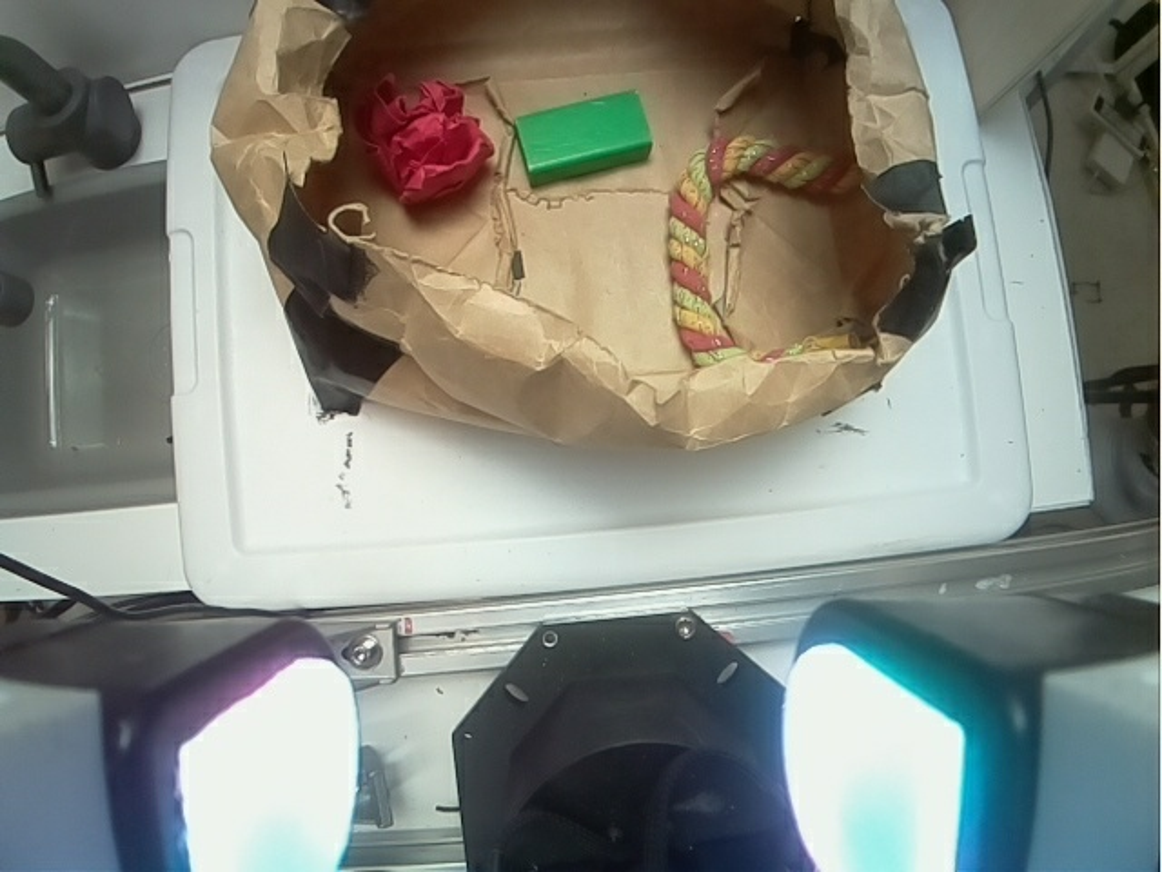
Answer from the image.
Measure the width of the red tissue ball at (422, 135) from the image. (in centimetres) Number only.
5
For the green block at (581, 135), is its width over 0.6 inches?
Yes.
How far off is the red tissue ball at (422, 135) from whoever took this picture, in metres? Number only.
0.26
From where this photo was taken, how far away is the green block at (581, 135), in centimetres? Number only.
28
